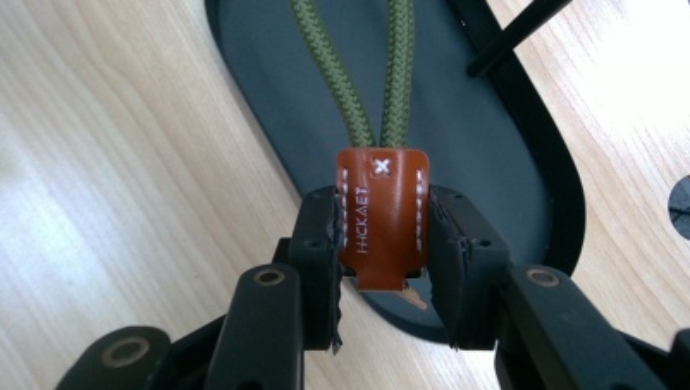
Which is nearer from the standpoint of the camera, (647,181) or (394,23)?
(394,23)

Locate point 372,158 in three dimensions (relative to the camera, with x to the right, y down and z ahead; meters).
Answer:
(0.007, -0.009, 0.092)

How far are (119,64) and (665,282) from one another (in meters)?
0.391

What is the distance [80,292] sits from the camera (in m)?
0.227

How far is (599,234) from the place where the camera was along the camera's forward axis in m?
0.253

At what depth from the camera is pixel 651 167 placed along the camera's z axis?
257mm

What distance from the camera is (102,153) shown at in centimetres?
23.1

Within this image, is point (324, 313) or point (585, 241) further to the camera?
point (585, 241)

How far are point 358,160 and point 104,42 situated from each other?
0.227 m

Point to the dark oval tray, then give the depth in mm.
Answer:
[467, 119], 249 mm

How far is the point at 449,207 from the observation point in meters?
0.089

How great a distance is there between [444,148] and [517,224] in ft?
0.231

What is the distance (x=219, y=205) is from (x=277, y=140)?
55 mm

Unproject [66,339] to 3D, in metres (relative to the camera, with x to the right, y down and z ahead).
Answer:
(-0.167, 0.087, 0.225)

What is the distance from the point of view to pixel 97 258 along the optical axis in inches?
9.00

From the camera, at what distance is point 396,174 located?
91 mm

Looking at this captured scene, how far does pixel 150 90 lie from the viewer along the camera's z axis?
23.5 centimetres

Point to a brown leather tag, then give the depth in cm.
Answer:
(381, 220), 9.3 cm

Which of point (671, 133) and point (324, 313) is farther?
point (671, 133)
